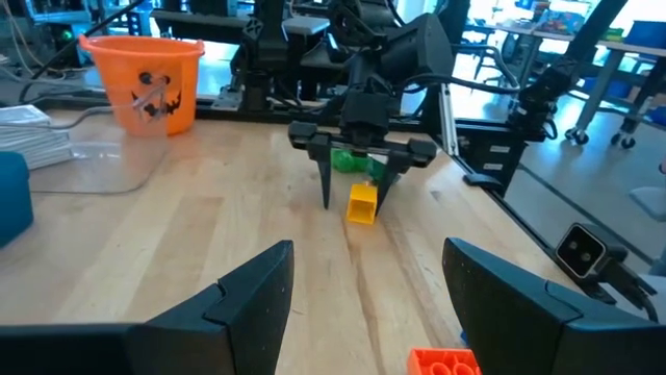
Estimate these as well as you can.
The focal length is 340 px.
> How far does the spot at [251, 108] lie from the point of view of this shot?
I'd say 662 millimetres.
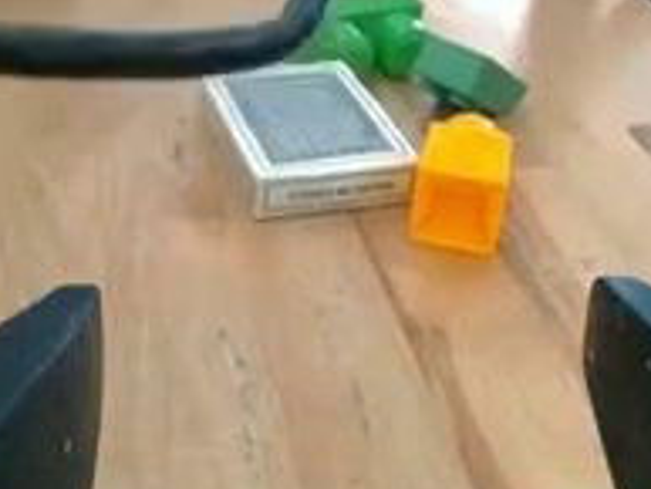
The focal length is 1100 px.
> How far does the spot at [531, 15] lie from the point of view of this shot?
I'd say 601 millimetres.
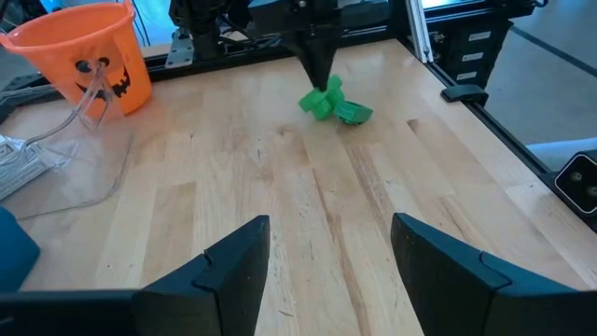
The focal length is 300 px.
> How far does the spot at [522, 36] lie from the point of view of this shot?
I'd say 2189 millimetres.
